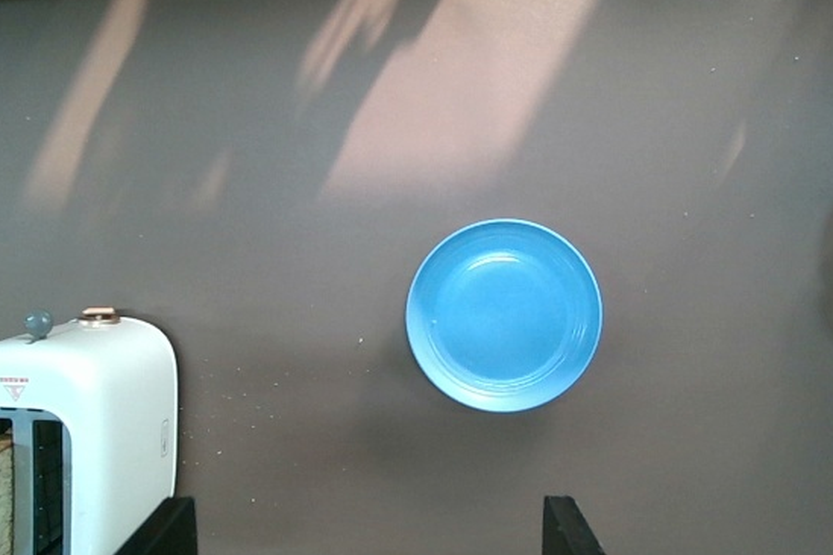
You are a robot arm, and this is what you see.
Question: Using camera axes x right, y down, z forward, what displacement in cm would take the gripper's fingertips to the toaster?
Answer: (-25.2, 4.4, 30.9)

